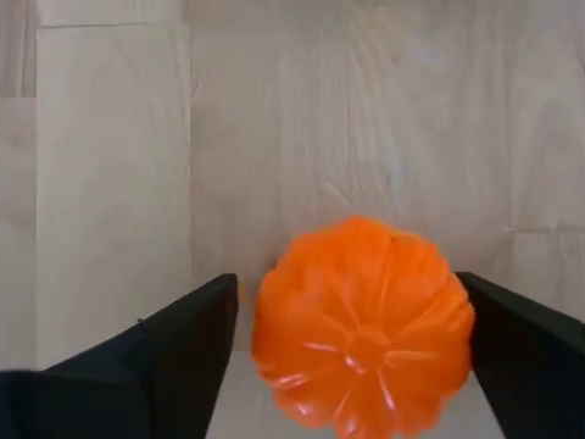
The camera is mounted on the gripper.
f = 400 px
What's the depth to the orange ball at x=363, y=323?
about 82 millimeters
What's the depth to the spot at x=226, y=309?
about 92 millimeters
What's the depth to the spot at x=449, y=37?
about 116 millimeters
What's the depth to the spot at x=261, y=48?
about 119 millimeters
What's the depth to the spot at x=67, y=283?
about 120 millimeters
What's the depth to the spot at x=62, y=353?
about 119 millimeters
